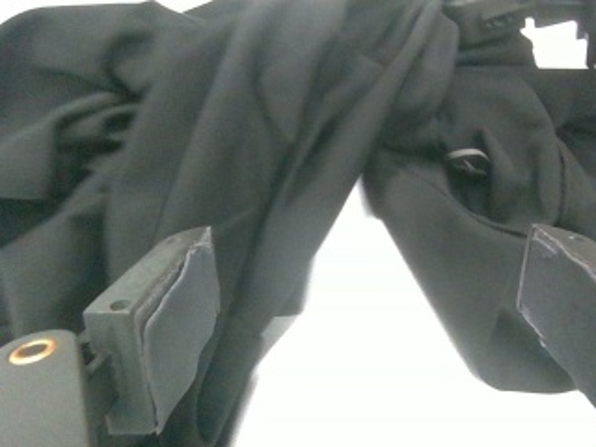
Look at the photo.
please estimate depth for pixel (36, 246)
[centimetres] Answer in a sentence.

Seen from the camera, pixel (36, 246) lies at a depth of 16.3 centimetres.

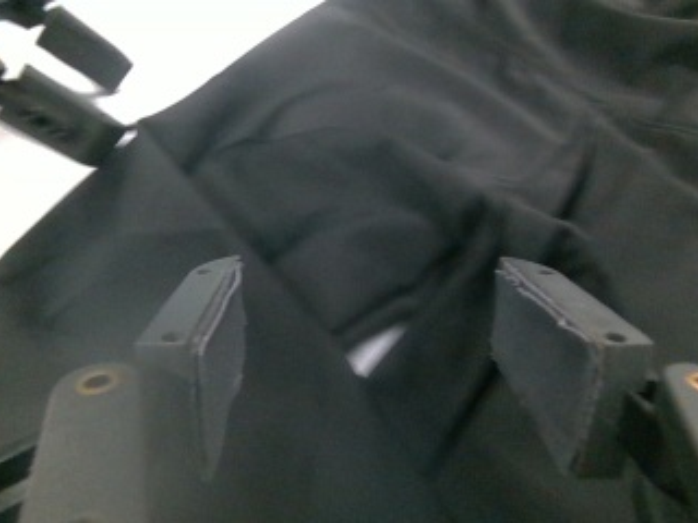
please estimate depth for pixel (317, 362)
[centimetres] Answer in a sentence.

Seen from the camera, pixel (317, 362) lies at a depth of 16.3 centimetres.

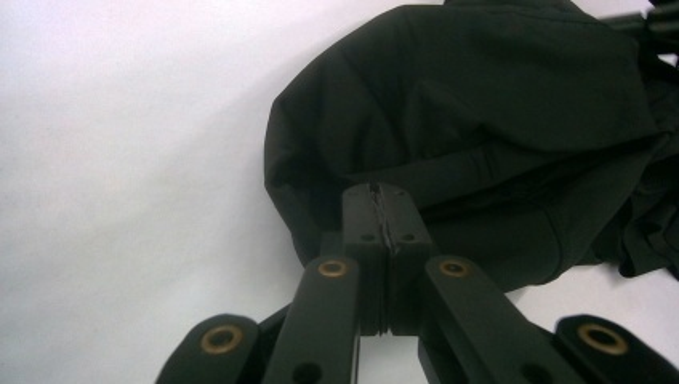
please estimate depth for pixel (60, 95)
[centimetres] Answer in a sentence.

Seen from the camera, pixel (60, 95) lies at a depth of 15.2 centimetres.

